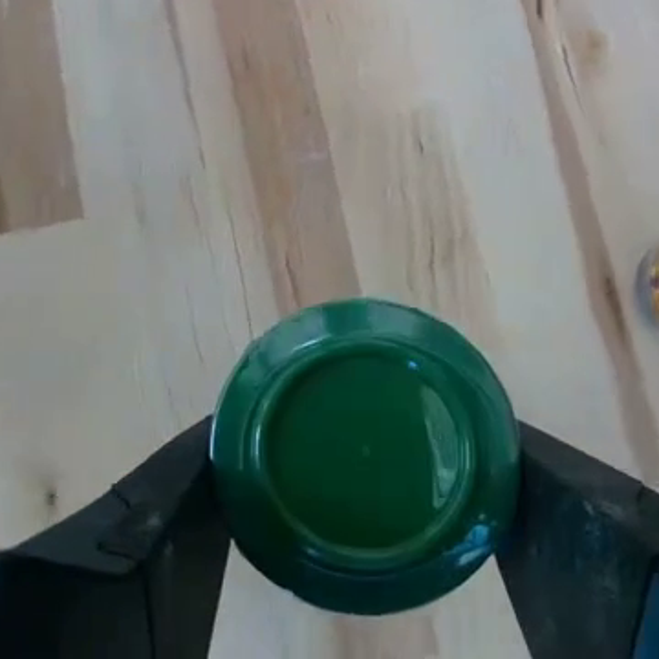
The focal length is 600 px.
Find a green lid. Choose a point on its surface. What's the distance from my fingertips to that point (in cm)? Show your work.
Where the fingertips would meet: pixel (351, 438), depth ≈ 11.0 cm
Green lid: pixel (367, 449), depth ≈ 8.0 cm
Forward = object depth - fingertip depth = 8.0 - 11.0 = -3.0 cm
Right of the fingertips ≈ -0.1 cm
Down from the fingertips ≈ -0.4 cm
Straight-line distance = √(forward² + right² + down²) = √((-3.0)² + (-0.1)² + (-0.4)²) = 3.0 cm
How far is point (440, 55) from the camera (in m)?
0.22
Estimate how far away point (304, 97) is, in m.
0.22
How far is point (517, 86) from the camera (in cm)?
22.0
